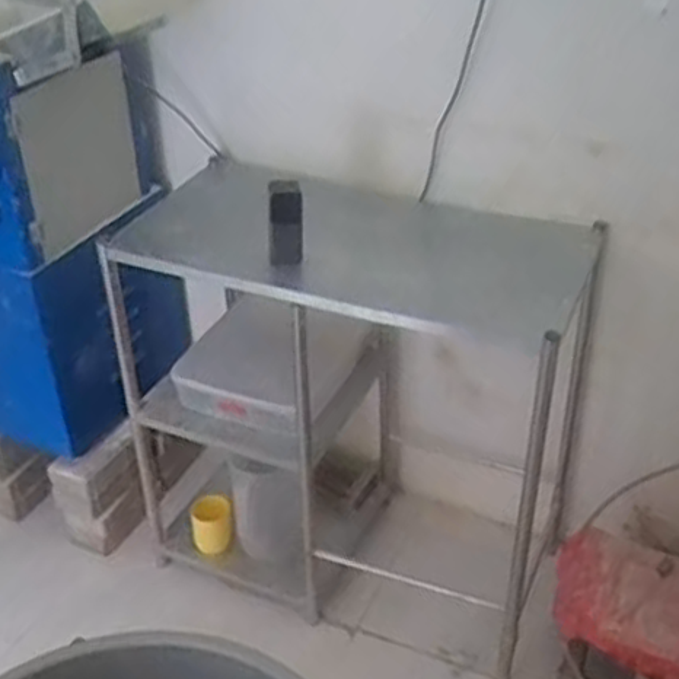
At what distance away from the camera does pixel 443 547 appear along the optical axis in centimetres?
208.1

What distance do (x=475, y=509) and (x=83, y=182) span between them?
1.07m

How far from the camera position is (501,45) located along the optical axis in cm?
139.5

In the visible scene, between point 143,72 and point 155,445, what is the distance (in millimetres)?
817

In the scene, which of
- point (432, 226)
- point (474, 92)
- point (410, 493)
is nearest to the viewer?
point (474, 92)

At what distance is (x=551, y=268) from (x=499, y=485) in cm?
61.1

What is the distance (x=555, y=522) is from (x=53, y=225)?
118.0cm

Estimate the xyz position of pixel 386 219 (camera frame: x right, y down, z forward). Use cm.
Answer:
(8.6, -21.7, 166.1)

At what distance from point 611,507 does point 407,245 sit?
70.1cm

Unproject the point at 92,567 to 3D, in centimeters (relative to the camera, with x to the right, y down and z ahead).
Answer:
(-51.2, 47.3, 195.2)

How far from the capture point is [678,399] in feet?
5.63

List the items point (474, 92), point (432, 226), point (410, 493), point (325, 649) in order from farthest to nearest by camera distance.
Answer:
point (410, 493), point (325, 649), point (432, 226), point (474, 92)

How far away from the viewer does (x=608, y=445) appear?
1808 millimetres

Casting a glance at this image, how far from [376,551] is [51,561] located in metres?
0.68

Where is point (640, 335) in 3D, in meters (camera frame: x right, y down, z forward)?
(0.547, -0.007, 1.664)

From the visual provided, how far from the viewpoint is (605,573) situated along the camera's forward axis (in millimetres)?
1636

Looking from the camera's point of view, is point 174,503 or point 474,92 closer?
point 474,92

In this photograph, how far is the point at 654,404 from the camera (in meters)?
1.75

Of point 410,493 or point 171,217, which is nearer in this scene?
point 171,217

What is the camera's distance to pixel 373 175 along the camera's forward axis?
166.6 centimetres

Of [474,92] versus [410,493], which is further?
[410,493]

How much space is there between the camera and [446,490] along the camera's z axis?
2021mm

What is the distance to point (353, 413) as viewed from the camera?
194.5 centimetres
